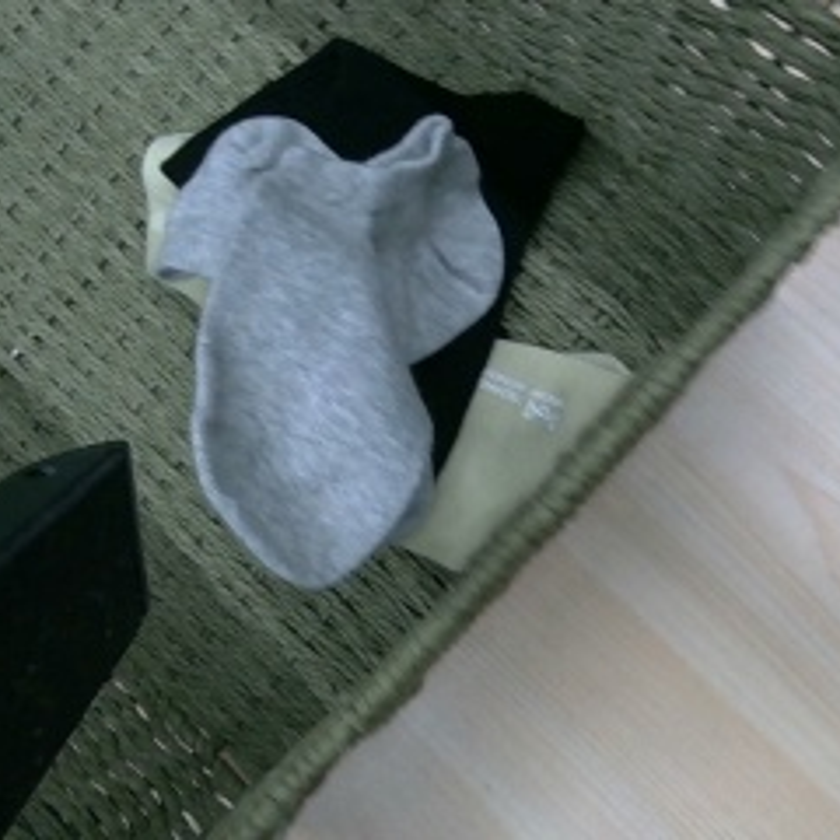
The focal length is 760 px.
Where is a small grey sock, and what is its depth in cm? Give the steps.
Location: (344, 250)
Endpoints: (330, 150), (338, 577)
Size in the image = √((338 - 330)² + (577 - 150)²) = 427 px
Real size ≈ 12.1 cm
Distance from the camera = focal length × real size / size in the image = 760 × 12.1 / 427 = 21.5 cm
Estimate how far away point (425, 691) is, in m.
0.260
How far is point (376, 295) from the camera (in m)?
0.208
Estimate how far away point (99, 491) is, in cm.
8.0
